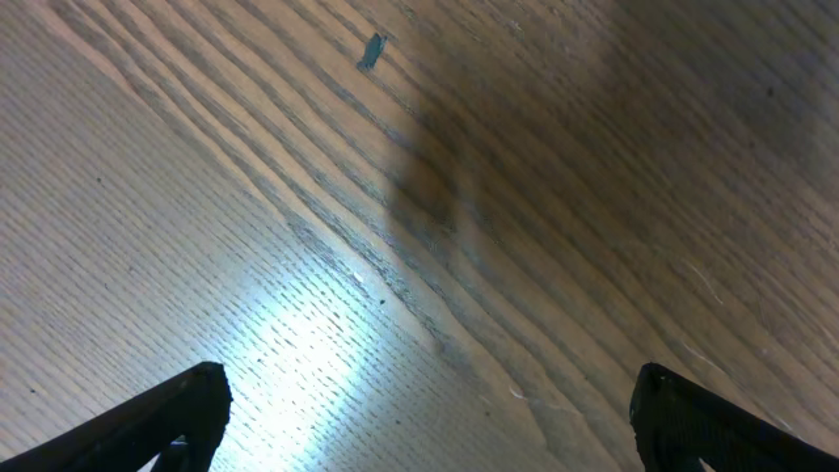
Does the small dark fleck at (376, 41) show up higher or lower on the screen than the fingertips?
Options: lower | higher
higher
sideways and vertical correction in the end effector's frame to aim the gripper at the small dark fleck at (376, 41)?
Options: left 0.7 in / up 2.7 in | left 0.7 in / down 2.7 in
left 0.7 in / up 2.7 in
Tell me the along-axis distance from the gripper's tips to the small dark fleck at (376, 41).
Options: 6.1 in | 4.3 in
4.3 in
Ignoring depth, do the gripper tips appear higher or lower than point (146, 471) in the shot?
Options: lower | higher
higher
